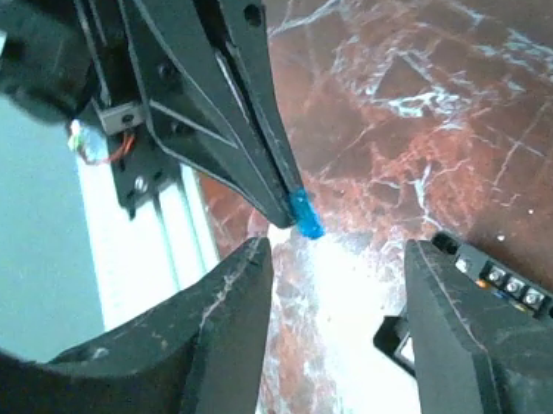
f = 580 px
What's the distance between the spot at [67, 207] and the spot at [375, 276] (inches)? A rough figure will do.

14in

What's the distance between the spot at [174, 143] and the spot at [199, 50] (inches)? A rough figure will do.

2in

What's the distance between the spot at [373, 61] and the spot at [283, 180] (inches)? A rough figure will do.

10in

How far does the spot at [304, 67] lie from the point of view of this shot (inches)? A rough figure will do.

19in

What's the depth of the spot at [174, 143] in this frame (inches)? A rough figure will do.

10in

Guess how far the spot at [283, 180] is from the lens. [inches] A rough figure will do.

9in

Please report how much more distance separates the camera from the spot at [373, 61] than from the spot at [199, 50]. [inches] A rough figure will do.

9in

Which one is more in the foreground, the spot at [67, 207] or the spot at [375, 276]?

the spot at [375, 276]

